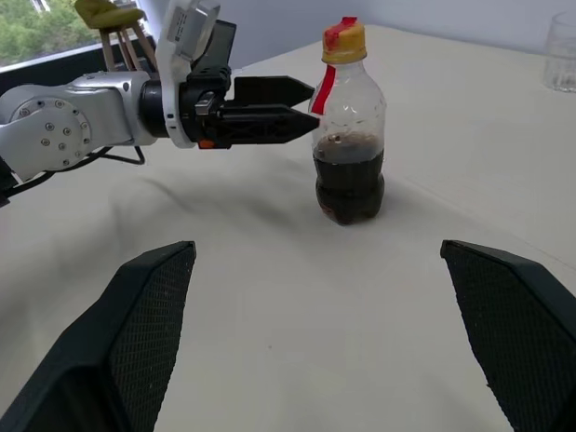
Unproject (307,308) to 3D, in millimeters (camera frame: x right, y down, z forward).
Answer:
(15, 69, 271)

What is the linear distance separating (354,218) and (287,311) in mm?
111

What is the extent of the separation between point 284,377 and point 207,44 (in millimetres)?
261

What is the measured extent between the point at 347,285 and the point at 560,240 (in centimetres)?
17.2

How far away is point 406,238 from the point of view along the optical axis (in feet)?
1.027

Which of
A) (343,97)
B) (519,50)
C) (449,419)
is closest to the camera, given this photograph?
(449,419)

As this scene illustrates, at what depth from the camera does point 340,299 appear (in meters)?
0.274

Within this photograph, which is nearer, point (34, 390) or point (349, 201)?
point (34, 390)

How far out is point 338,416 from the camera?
0.208 m

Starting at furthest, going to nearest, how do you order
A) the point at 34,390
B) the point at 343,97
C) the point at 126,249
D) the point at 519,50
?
1. the point at 519,50
2. the point at 126,249
3. the point at 343,97
4. the point at 34,390

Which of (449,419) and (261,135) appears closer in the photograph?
(449,419)

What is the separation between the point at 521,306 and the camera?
7.1cm

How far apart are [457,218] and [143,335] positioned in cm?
31.2

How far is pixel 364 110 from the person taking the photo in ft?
0.921

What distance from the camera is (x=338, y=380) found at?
22.6 centimetres

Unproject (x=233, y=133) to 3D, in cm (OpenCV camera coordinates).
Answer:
(-4.4, -6.6, 29.3)

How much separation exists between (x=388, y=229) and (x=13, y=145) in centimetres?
30.5

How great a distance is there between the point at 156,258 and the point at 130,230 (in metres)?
0.322

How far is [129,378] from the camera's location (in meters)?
0.062

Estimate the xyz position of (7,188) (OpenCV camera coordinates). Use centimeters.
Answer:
(-21.6, -2.1, 27.6)

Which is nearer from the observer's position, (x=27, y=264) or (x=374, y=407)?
(x=374, y=407)

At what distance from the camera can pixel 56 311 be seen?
302mm

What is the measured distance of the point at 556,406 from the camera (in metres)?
0.062
